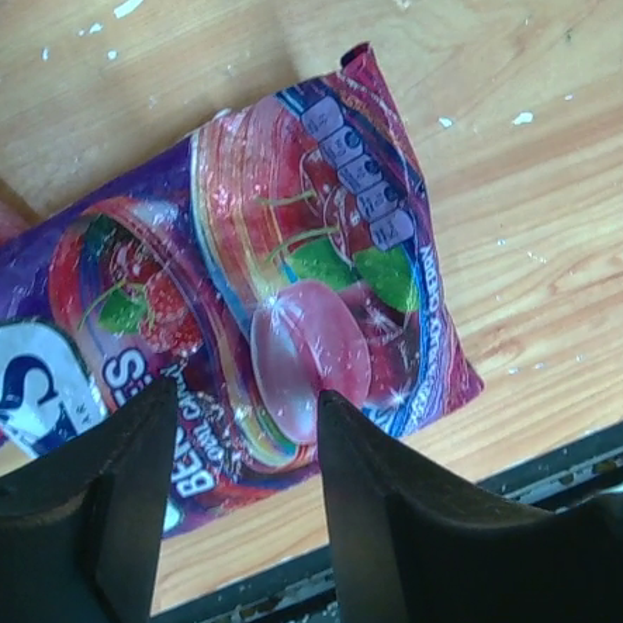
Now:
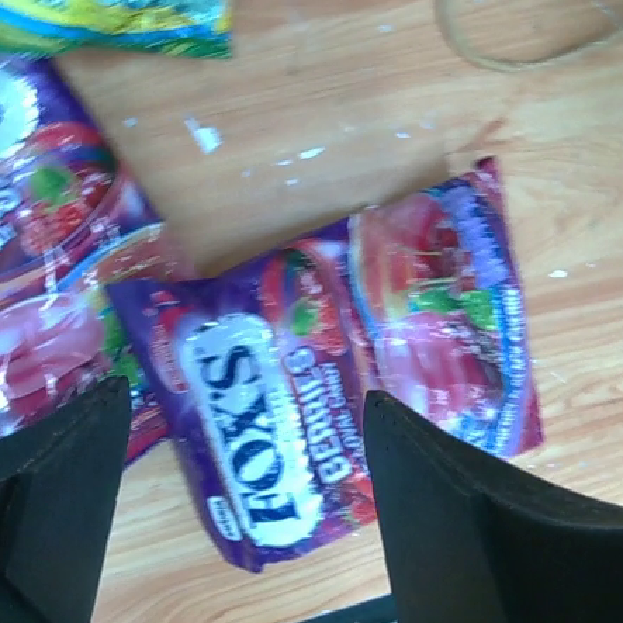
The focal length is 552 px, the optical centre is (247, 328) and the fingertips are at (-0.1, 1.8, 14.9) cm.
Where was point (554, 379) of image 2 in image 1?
[531, 261]
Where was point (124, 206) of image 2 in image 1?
out of view
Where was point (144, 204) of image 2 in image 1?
out of view
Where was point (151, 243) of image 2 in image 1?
out of view
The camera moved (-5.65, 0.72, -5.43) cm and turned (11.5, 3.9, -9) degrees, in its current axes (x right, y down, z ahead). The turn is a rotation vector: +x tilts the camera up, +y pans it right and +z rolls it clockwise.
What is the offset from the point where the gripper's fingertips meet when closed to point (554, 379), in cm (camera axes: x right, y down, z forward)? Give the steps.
Same point in image 1: (531, 261)
Lens distortion: small
With the camera's turn undone = (531, 261) rotated by (-11.5, -3.9, 9) degrees = (484, 413)
Parallax in x = 484 - 554 = -70 px
Pixels from centre = 484 - 247 = 237 px
Depth = (focal length * move right - pixels from centre * move ahead) / parallax = (552 * (-5.65) - 237 * (-5.43)) / (-70) = (-3118.8 - (-1286.91)) / (-70) = -1831.89 / (-70) = 26.2 cm
Right of the camera ≈ 14.8 cm
Down from the camera ≈ 2.4 cm
Offset = (right, down, depth) - fingertips = (14.8, 2.4, 26.2) - (-0.1, 1.8, 14.9) = (14.9, 0.6, 11.3) cm
Would the fingertips close on that exact spot? no
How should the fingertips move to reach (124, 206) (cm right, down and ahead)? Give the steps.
Same point in image 1: out of view, so can't triangulate
Depth by eye ≈ 19.5 cm
Right of the camera = (x - centre x) * depth / focal length = (124 - 247) * 19.5 / 552 = -4.3 cm
Down from the camera = (y - centre y) * depth / focal length = (206 - 328) * 19.5 / 552 = -4.3 cm
Offset = (right, down, depth) - fingertips = (-4.3, -4.3, 19.5) - (-0.1, 1.8, 14.9) = (-4.2, -6.1, 4.6) cm
Would the fingertips close on that exact spot? no
